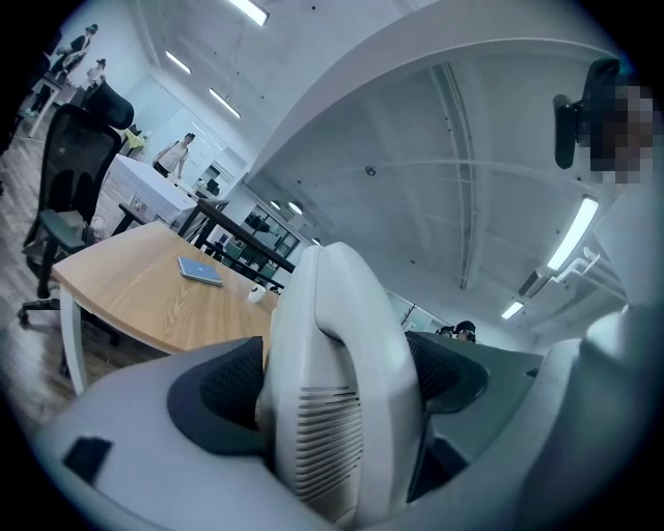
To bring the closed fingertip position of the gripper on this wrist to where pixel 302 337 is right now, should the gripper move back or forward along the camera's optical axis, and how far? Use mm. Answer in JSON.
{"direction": "back", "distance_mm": 34}

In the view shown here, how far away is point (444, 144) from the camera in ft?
5.14

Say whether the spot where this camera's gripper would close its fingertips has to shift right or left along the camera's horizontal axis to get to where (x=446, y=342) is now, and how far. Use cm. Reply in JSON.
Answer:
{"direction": "right", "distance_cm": 4.9}

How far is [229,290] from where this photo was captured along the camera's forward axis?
737 mm

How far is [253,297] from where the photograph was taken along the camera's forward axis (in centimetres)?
80.4

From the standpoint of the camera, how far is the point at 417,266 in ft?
16.61

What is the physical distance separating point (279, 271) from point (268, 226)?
2339 mm

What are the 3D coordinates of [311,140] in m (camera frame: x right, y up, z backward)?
(-0.472, 2.689, -2.961)

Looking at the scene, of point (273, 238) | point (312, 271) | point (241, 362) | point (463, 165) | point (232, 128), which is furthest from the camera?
point (273, 238)

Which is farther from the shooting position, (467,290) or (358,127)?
(467,290)

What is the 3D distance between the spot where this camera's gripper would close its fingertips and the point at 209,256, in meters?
1.11

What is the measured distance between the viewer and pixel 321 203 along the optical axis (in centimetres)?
519.2

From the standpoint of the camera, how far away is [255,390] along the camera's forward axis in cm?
7.1

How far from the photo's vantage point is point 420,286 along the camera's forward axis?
4.91 meters

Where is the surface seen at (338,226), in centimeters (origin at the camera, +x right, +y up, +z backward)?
(21.3, 131.9, -580.7)

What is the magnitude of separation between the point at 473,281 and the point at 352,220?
4.06 meters

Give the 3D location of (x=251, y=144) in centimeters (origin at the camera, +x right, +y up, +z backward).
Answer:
(-253.1, 364.4, -389.3)

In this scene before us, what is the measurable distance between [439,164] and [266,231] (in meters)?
6.12

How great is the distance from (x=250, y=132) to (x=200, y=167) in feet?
5.93

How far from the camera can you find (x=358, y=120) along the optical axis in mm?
2032

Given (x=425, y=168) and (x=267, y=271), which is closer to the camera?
(x=425, y=168)

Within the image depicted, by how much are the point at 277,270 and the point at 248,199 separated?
11.567ft

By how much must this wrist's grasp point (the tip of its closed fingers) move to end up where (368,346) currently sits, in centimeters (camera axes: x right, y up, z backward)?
(0.8, 1.5, 4.6)

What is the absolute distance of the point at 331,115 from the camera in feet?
7.14

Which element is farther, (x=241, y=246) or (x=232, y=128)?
(x=241, y=246)

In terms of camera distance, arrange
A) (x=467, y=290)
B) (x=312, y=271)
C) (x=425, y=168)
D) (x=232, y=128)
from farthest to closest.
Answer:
(x=467, y=290) > (x=232, y=128) > (x=425, y=168) > (x=312, y=271)

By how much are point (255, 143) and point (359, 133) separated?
3619mm
